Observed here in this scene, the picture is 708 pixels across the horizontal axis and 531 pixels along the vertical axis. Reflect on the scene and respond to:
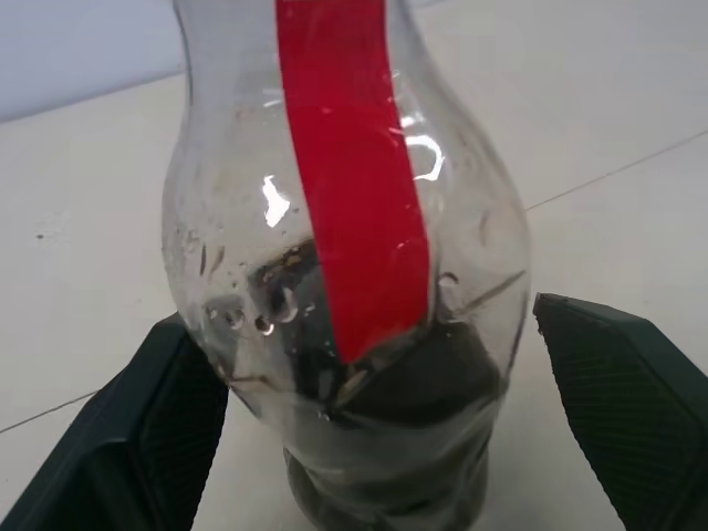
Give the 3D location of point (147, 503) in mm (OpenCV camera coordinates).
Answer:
(-29, 33, 61)

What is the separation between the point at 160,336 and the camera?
0.243 feet

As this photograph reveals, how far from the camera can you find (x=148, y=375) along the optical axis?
66mm

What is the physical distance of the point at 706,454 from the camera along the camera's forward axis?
5.8cm

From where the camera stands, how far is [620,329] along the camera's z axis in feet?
0.243

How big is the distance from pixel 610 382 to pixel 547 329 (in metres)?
0.023

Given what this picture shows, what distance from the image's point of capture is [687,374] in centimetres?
6.5

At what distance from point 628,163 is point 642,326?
215 mm

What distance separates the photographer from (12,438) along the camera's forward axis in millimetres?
171

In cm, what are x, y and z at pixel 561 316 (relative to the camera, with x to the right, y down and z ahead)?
(4.3, 1.0, 9.1)

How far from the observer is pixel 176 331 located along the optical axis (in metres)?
0.075

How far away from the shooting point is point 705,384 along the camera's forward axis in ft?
0.206

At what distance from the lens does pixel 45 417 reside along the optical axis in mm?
176

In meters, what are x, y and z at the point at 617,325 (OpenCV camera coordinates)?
(0.046, 0.010, 0.075)

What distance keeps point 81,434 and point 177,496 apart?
0.018m
